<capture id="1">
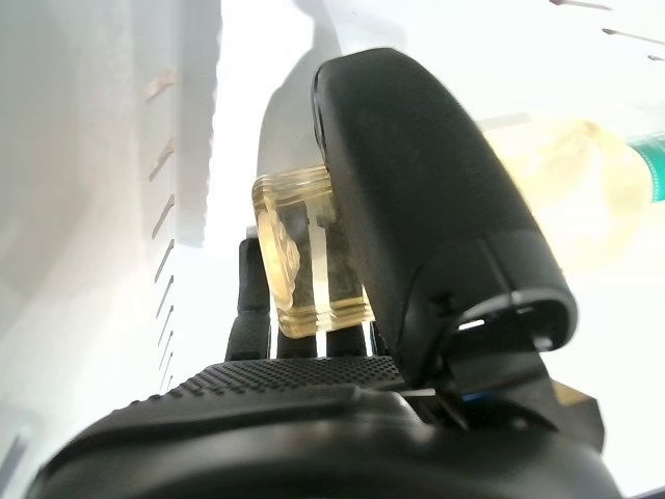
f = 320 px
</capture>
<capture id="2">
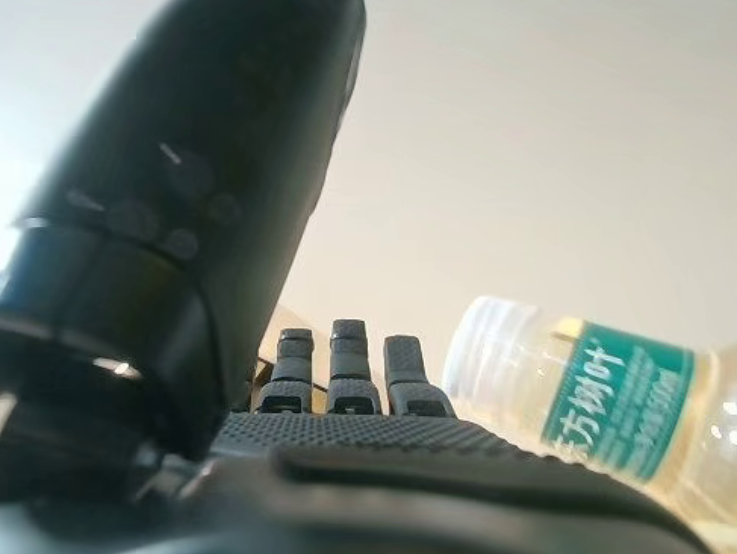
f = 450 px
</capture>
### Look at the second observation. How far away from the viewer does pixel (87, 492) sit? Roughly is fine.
0.04 m

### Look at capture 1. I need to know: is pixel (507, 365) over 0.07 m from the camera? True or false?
False

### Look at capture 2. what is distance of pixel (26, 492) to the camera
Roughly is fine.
0.04 m

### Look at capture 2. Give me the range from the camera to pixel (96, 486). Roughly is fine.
0.04 m

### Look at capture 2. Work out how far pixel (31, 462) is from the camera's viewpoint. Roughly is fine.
0.04 m

